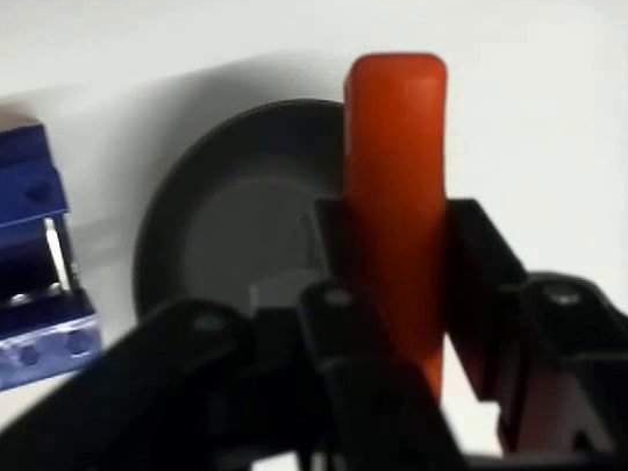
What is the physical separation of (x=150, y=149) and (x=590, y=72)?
267mm

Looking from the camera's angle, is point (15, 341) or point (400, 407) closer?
point (400, 407)

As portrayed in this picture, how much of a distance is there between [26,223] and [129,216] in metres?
0.068

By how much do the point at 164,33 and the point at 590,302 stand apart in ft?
1.120

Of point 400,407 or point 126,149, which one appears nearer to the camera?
point 400,407

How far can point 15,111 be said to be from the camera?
40.5 cm

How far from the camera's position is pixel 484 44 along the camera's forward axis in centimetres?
49.4

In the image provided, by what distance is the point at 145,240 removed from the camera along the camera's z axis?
403 millimetres

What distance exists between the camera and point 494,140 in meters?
0.505

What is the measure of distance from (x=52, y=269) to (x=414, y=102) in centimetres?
28.5

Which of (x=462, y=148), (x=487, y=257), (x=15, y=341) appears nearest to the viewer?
(x=487, y=257)

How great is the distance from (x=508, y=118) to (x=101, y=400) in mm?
435

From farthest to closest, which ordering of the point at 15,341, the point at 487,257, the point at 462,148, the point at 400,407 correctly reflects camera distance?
the point at 462,148 → the point at 15,341 → the point at 487,257 → the point at 400,407

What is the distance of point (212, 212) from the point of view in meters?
0.432

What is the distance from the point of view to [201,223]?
0.431 meters

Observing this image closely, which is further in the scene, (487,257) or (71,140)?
(71,140)

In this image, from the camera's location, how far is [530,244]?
1.712 ft

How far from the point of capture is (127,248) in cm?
43.6

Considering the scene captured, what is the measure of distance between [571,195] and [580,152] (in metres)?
0.026

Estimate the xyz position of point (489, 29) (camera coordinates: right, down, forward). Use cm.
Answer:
(9.9, -11.7, 49.4)

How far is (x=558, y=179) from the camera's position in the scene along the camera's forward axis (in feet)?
1.713

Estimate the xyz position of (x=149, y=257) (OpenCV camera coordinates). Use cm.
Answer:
(-8.0, 1.1, 40.8)

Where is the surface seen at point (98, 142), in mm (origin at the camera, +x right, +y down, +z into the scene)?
(-109, -47, 424)
